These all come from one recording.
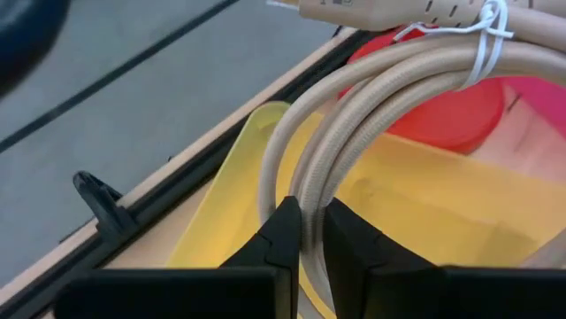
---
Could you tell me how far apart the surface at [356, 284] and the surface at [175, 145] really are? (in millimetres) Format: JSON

{"value_mm": 1403}

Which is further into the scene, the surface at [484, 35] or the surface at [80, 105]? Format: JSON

{"value": "surface at [80, 105]"}

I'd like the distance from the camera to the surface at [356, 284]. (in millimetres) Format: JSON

{"value_mm": 64}

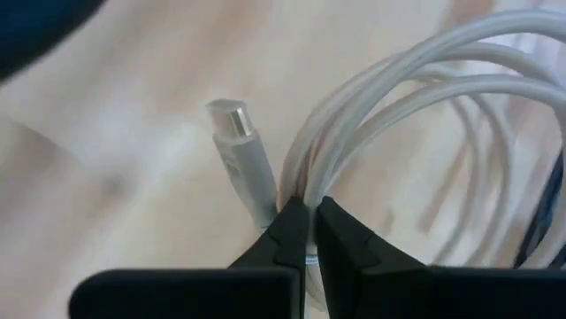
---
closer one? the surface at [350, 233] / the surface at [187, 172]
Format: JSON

{"value": "surface at [350, 233]"}

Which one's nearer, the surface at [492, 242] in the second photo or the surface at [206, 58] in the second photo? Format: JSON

{"value": "surface at [206, 58] in the second photo"}

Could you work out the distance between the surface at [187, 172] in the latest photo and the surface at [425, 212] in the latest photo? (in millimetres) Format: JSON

{"value_mm": 197}

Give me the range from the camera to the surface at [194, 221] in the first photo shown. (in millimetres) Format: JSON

{"value_mm": 193}

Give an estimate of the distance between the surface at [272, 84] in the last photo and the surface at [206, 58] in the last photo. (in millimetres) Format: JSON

{"value_mm": 51}

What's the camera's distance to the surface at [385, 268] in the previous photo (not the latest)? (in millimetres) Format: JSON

{"value_mm": 57}

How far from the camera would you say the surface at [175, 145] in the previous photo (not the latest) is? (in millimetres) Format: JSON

{"value_mm": 1356}

